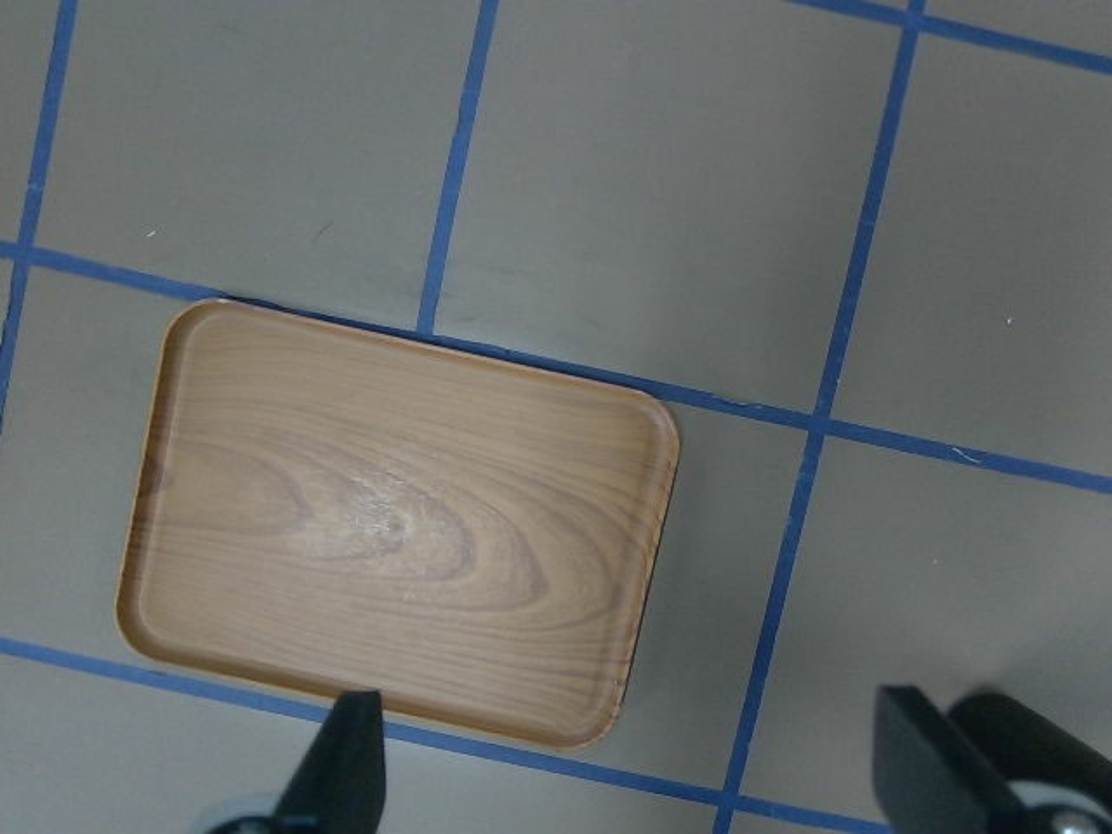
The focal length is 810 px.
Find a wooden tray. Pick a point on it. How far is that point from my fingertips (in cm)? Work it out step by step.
Where the fingertips would meet: at (623, 709), depth ~ 16.0 cm
Wooden tray: at (419, 522), depth ~ 49.1 cm
Ahead = object depth - fingertip depth = 49.1 - 16.0 = 33.1 cm
Right of the fingertips ~ -9.8 cm
Down from the fingertips ~ 0.5 cm
Distance = sqrt(ahead**2 + right**2 + down**2) = sqrt(33.1**2 + (-9.8)**2 + 0.5**2) = 34.5 cm
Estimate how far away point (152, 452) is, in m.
0.487
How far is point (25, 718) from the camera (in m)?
0.502
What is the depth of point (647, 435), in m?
0.486
